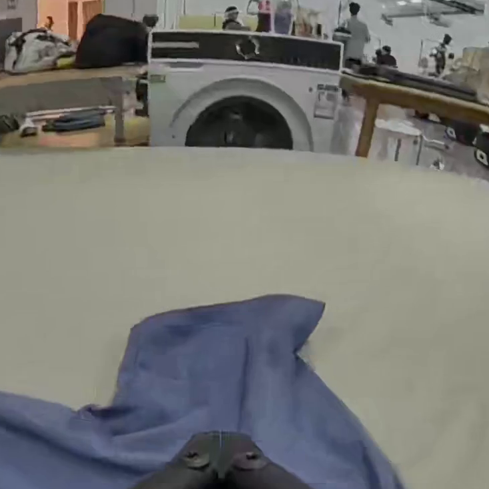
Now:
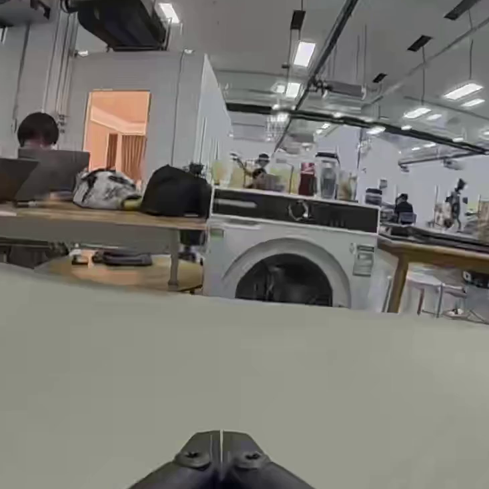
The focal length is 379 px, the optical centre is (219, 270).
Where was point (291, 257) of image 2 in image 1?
[245, 99]
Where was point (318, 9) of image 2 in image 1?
out of view
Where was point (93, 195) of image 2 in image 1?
[22, 59]
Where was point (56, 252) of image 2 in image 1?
[3, 127]
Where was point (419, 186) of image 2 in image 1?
[403, 40]
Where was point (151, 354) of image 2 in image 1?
[56, 213]
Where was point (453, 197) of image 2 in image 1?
[439, 52]
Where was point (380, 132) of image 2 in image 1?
out of view
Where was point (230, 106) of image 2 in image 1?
out of view
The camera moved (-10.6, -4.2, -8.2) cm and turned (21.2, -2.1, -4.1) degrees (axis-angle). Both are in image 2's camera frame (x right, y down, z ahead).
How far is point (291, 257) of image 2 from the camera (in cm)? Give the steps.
Match in image 1: (245, 99)
Lens distortion: too large to triangulate
Estimated depth: about 126.4 cm
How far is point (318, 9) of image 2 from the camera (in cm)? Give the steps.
Match in image 1: out of view, so can't triangulate
Estimated depth: about 650.4 cm
